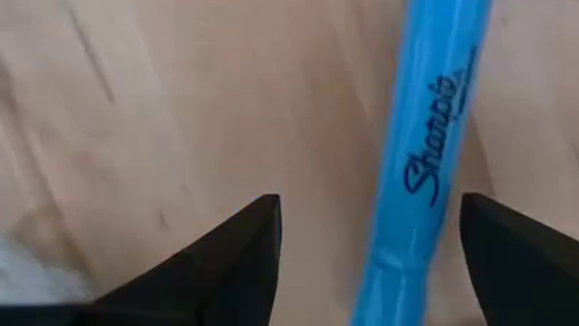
Question: The spot at pixel (82, 74) is how far from the camera, in millimeters?
Answer: Around 127 mm.

Question: From where this photo was taken, how far away is the blue marker at (431, 134), in millimeters?
Answer: 97 mm.

Question: Where along the depth axis is the spot at pixel (441, 266), counting from the camera, in millimeters?
Answer: The depth is 119 mm.

